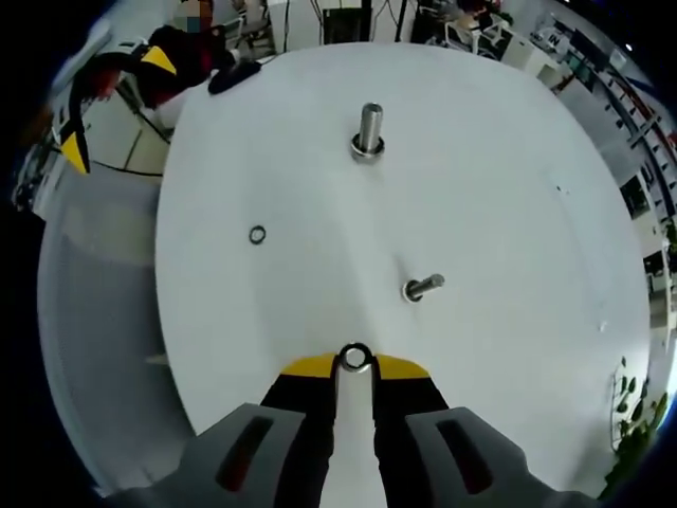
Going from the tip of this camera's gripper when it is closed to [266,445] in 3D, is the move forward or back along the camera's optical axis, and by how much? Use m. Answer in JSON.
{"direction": "back", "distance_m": 0.085}

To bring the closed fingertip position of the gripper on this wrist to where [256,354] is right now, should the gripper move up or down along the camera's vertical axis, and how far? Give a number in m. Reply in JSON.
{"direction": "down", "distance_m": 0.021}

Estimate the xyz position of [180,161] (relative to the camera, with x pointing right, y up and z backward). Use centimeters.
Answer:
(-23.5, 13.8, -23.2)

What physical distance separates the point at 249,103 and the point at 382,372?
0.375 m

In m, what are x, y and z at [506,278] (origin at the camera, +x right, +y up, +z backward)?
(0.167, -0.021, -0.191)

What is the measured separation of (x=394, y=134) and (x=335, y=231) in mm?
146

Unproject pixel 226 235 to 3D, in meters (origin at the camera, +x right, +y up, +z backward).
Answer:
(-0.118, 0.023, -0.201)

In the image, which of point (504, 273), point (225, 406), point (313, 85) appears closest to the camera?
point (225, 406)

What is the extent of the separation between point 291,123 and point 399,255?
21.1 cm

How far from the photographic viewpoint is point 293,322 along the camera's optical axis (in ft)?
0.591

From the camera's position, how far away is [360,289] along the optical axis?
0.188 meters

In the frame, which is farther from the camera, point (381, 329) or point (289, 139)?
point (289, 139)

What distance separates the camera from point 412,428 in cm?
5.1

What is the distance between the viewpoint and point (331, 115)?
0.808ft

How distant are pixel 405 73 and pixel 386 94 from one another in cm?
10.2

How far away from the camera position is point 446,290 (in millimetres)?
188

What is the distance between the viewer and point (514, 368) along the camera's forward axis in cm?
16.5

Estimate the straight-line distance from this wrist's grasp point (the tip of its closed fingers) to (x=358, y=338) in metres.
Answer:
0.052

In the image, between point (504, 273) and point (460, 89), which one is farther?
point (460, 89)

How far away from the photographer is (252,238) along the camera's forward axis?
7.86 inches

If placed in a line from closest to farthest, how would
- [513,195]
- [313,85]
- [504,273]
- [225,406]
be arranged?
[225,406] → [504,273] → [513,195] → [313,85]

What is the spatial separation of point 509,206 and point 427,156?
0.387ft

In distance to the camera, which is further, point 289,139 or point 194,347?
point 289,139

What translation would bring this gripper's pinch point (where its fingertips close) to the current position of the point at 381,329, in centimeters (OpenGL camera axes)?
(2.5, 0.3, -5.4)

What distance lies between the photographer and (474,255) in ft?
0.647

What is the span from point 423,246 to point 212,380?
239mm

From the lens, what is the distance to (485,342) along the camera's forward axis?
0.174 metres
